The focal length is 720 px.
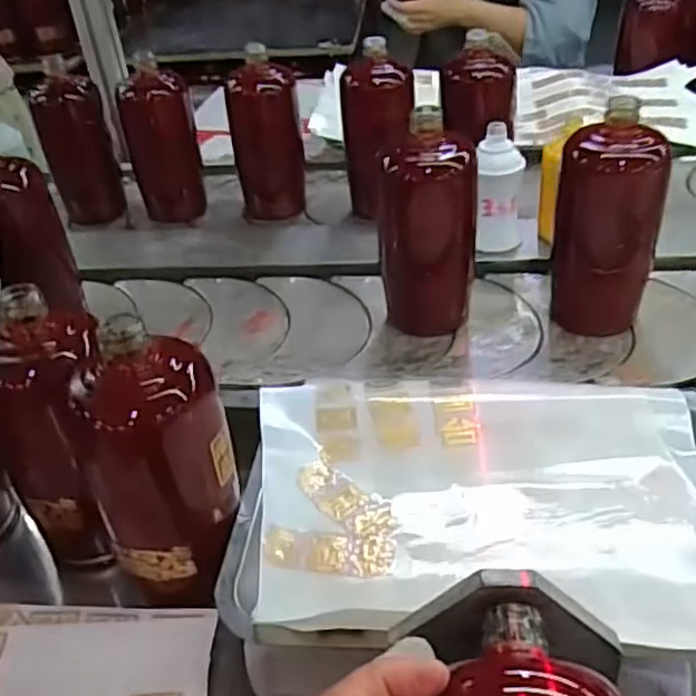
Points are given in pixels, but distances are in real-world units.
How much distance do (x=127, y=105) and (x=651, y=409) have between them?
2.091 ft

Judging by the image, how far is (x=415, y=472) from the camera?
46.5 cm

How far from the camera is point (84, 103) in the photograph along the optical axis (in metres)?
0.834

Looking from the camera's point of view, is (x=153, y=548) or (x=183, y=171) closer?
(x=153, y=548)

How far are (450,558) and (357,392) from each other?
0.154m

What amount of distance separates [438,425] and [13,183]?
1.312ft

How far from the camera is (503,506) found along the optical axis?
0.432m

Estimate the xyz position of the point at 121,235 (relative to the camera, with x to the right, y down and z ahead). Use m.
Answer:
(-0.266, -0.131, 0.837)

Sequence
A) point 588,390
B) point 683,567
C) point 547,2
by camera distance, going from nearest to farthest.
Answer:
point 683,567 → point 588,390 → point 547,2

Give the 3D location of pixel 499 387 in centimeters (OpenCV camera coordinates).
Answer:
(10.9, 2.9, 51.6)

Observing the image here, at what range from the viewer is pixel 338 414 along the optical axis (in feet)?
1.654

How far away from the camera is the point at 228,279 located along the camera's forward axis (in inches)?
28.82

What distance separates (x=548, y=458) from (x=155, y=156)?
583mm

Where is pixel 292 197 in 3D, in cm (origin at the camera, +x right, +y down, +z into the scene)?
(-6.6, -18.0, 85.7)

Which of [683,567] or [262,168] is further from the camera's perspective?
[262,168]

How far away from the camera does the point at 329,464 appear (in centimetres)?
46.7

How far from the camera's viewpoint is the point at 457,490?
0.450m

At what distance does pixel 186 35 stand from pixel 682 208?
1562 mm

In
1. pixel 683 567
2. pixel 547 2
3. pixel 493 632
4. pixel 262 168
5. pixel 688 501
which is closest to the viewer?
pixel 493 632

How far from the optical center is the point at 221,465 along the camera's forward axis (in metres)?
0.402

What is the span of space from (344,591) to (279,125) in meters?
0.575

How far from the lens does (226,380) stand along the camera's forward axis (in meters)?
0.593
